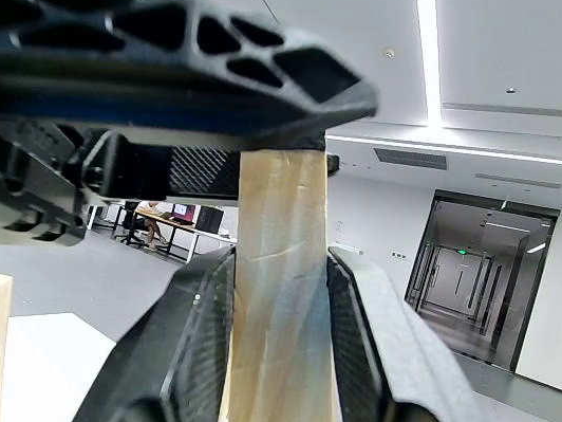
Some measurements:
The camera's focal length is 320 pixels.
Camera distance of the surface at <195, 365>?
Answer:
0.063 m, roughly.
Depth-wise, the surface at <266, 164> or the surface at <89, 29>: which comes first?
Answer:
That would be the surface at <89, 29>.
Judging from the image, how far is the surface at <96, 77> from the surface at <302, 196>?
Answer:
~0.059 m
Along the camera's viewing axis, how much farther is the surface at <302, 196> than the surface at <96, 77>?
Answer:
The surface at <302, 196> is farther by 0.031 m.
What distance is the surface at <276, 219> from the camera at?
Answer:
Close to 0.099 m.
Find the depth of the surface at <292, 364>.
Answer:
About 0.092 m.
